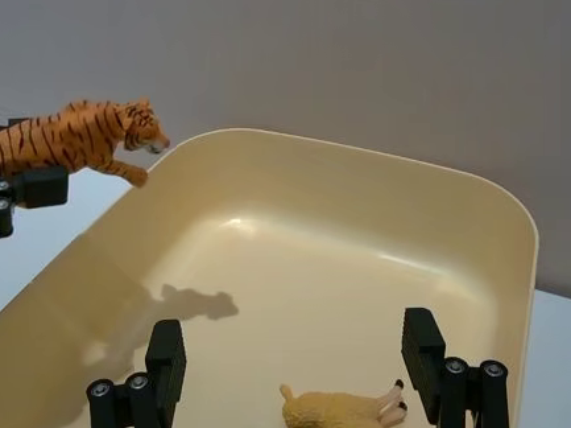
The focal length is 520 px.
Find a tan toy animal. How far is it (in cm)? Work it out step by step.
Location: (313, 414)
Edge pixels: (284, 416), (405, 411)
Span in the image = √((405 - 284)² + (416 - 411)²) = 121 px
Real span ≈ 7.0 cm
Distance = focal length × real span / span in the image = 520 × 7.0 / 121 = 30.1 cm
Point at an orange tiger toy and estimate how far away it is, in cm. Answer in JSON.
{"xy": [75, 139], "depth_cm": 22.5}
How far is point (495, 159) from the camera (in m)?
0.31
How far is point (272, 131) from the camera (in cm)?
37.2
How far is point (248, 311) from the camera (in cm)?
35.8
